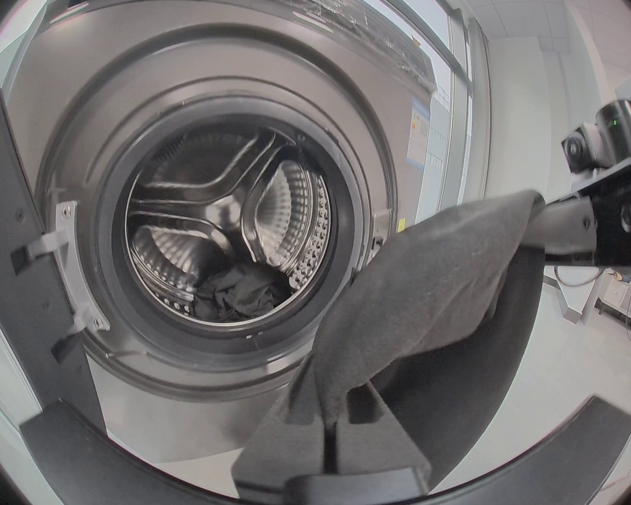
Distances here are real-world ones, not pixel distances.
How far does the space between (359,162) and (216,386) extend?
0.372m

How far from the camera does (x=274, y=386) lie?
28.3 cm

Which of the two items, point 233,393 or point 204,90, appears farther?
point 233,393

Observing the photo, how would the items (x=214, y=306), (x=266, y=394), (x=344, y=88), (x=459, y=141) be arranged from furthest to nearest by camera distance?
(x=459, y=141) → (x=214, y=306) → (x=266, y=394) → (x=344, y=88)

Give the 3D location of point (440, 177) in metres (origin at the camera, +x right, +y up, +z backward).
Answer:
(1.146, 0.694, -1.505)

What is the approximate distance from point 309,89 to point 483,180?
2151 mm

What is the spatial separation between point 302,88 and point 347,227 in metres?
0.186

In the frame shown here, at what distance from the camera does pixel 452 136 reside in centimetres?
140.0

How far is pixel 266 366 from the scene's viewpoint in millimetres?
265

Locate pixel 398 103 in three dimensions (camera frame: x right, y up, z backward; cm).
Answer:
(11.8, 21.6, -22.0)

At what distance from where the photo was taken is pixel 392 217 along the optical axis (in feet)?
0.971

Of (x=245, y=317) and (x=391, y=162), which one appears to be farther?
(x=245, y=317)

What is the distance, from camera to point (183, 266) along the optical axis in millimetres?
427

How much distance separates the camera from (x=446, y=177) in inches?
60.30

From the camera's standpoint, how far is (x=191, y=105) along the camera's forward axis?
120mm

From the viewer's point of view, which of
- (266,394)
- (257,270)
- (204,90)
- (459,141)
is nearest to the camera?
(204,90)

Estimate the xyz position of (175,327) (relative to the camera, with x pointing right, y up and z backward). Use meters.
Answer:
(-0.191, -0.103, -0.222)

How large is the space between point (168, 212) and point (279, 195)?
0.270 m

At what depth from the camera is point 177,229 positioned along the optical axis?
38.7 centimetres

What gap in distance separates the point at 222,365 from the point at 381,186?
33.5cm

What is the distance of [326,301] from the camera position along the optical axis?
29.8 cm

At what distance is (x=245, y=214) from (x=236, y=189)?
6.4 cm

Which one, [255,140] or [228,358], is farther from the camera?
[255,140]
